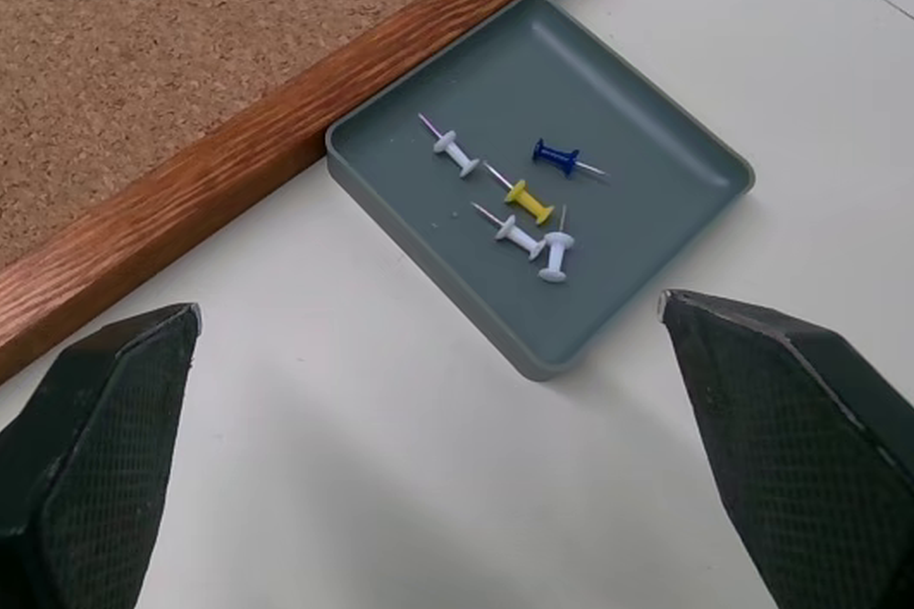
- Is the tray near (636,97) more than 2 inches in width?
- Yes.
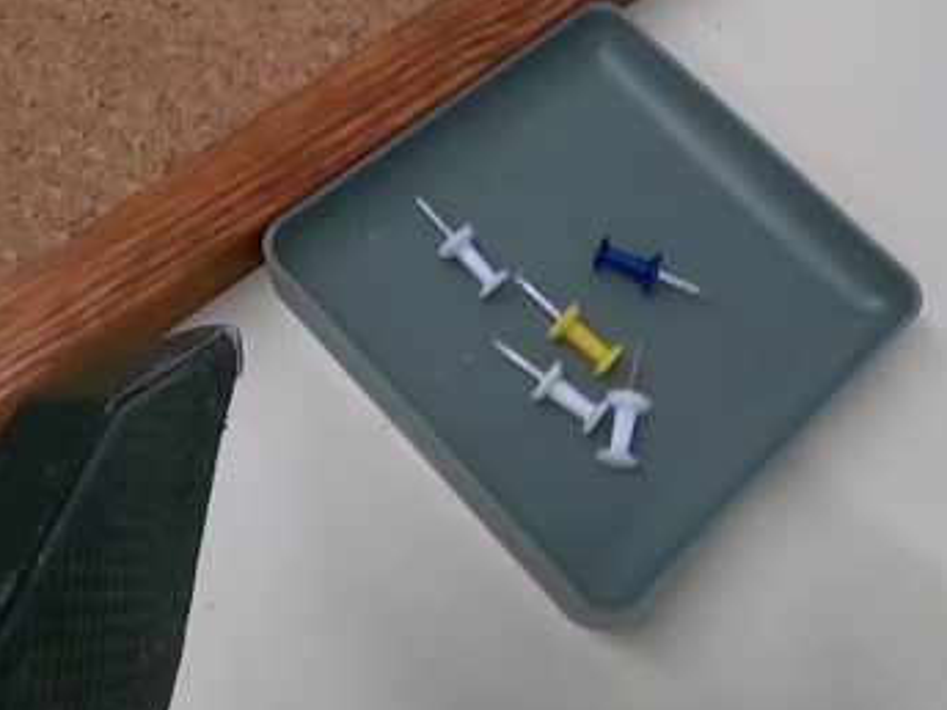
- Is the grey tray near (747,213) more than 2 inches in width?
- Yes.
